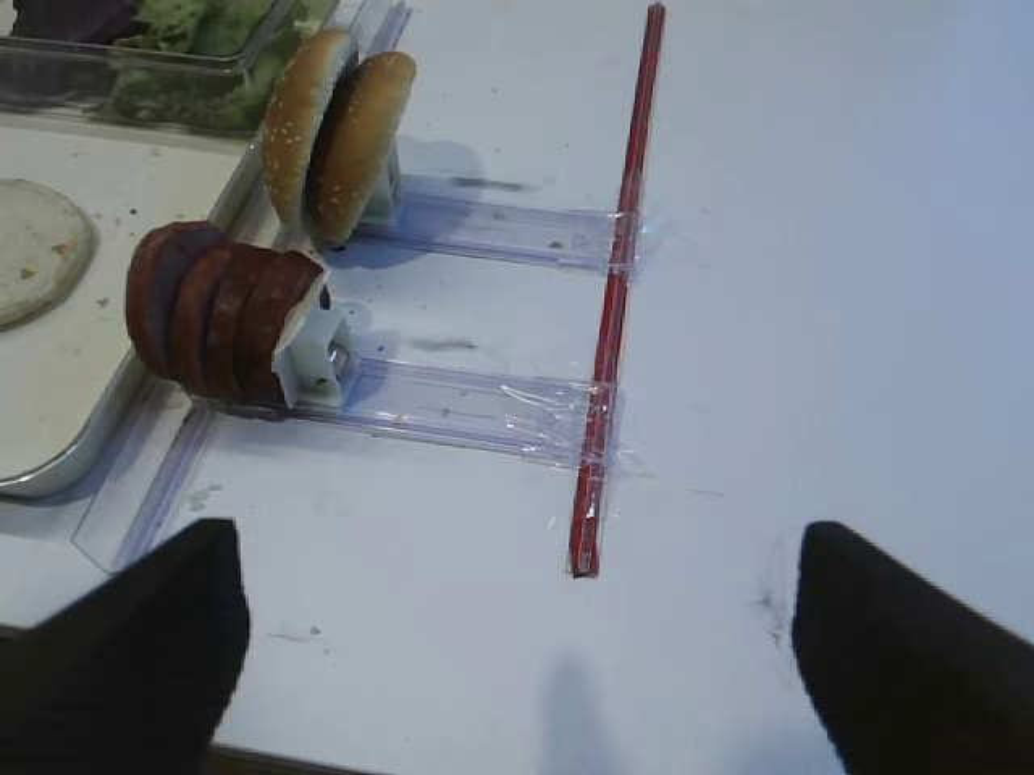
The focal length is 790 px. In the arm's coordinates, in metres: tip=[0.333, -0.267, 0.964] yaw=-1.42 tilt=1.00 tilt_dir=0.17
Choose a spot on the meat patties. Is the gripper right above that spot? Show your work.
Meat patties: pixel (218, 315)
Spot straight below the gripper: (532, 769)
Gap right in the image ≈ -0.114 m
Gap up in the image ≈ 0.141 m
Image right, in the arm's axes = (cos(yaw), sin(yaw)) = (cos(-1.42), sin(-1.42)) = (0.150, -0.989)
Image up, in the arm's axes = (-sin(yaw), cos(yaw)) = (0.989, 0.150)
Move = gap right * image right + gap up * image up = -0.114 * (0.150, -0.989) + 0.141 * (0.989, 0.150) = (0.122, 0.134) m
New position = tip + move = (0.333, -0.267) + (0.122, 0.134) = (0.455, -0.133) m
Length of the move = sqrt(0.122^2 + 0.134^2) = 0.181 m
Lined up (within 0.02 m)? 0.181 >= 0.02, so no
